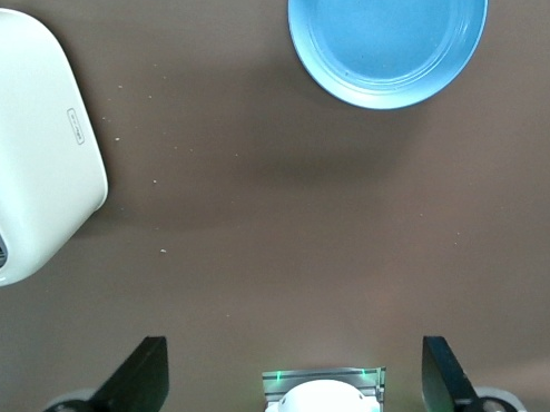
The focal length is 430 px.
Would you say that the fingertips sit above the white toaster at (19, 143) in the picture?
no
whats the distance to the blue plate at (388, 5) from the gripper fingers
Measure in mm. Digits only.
378
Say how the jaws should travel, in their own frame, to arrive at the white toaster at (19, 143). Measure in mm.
246 left, then 77 up, then 202 forward
